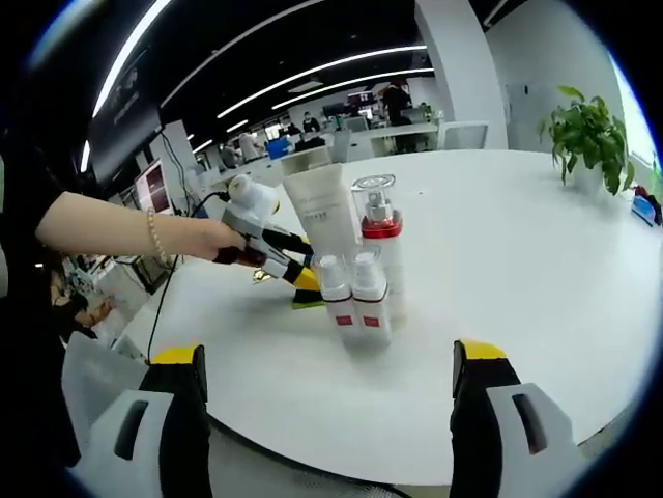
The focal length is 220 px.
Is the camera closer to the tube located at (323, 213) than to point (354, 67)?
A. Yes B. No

A.

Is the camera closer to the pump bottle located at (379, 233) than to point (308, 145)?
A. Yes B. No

A.

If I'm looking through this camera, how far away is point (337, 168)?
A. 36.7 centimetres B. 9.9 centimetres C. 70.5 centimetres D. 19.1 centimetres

D.

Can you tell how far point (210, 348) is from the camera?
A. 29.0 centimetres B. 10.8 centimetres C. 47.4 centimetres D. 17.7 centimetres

A.

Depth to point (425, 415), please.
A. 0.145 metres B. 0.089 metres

A.

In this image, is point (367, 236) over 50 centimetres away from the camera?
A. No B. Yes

A.

